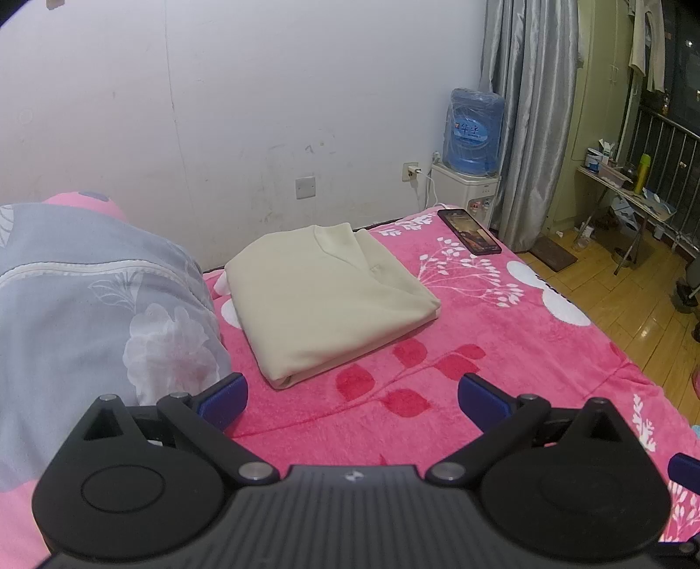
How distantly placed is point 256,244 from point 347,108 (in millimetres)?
949

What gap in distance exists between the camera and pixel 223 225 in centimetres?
123.1

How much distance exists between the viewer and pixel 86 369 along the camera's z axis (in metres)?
0.181

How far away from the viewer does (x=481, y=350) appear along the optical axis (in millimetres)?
439

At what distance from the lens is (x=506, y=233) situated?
1520mm

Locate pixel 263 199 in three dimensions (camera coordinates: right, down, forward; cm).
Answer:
(-36.2, -40.5, 125.2)

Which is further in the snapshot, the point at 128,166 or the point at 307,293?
the point at 128,166

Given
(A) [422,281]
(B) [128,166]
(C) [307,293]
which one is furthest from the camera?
(B) [128,166]

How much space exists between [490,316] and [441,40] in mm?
1345

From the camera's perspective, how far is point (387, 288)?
46.4 centimetres

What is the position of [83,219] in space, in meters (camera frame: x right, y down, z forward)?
(-0.263, -0.078, 0.232)

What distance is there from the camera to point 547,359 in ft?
1.372

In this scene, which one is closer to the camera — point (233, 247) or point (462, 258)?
point (462, 258)

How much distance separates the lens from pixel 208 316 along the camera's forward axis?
328mm

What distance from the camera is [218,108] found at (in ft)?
3.084

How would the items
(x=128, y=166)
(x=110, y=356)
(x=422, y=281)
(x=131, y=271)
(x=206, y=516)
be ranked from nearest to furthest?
(x=206, y=516), (x=110, y=356), (x=131, y=271), (x=422, y=281), (x=128, y=166)

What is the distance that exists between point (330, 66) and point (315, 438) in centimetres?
124.4

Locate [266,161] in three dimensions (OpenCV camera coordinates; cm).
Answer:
(-33.5, -53.2, 115.8)

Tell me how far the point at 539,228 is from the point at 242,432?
1.625 meters

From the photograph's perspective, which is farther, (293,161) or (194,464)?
(293,161)

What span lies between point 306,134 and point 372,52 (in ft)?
1.466

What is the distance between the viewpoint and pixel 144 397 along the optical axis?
0.689ft

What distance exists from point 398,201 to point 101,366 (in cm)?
154.1
